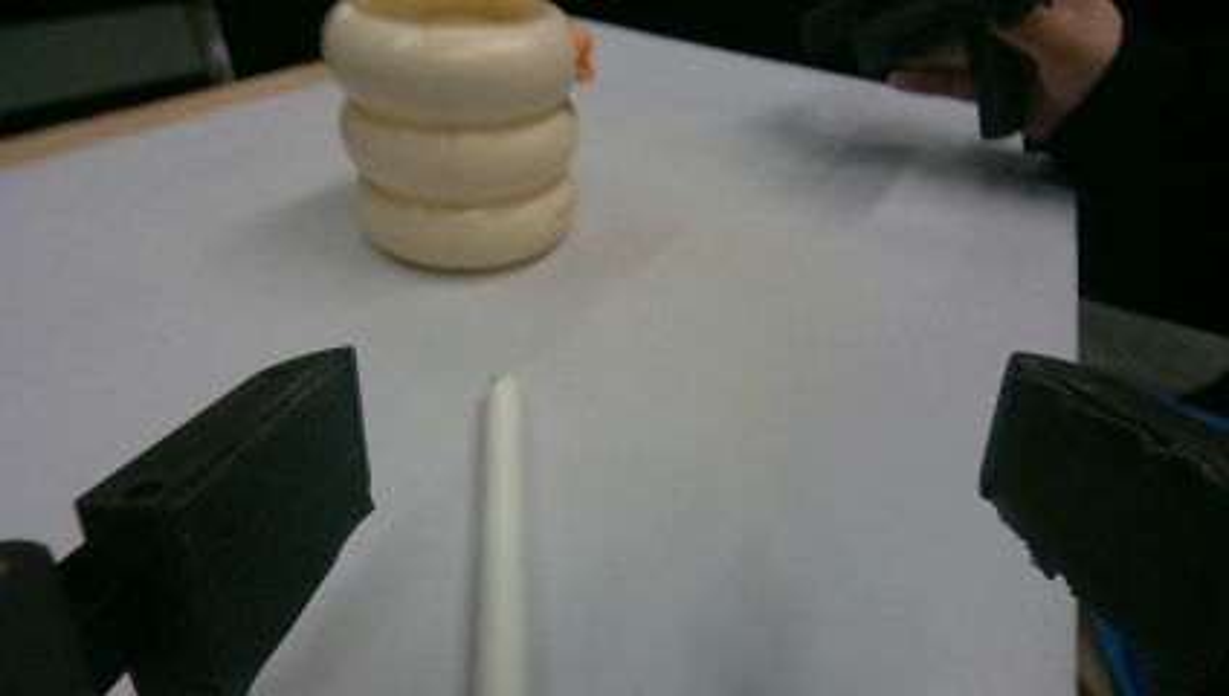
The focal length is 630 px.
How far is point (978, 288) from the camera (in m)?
0.304
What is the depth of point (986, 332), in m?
0.276
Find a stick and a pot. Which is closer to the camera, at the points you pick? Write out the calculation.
Stick: at (502, 535), depth ~ 16.9 cm
Pot: at (453, 131), depth ~ 24.1 cm
Depths: 16.9 < 24.1
Closer to the camera: stick
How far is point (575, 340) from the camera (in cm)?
25.2
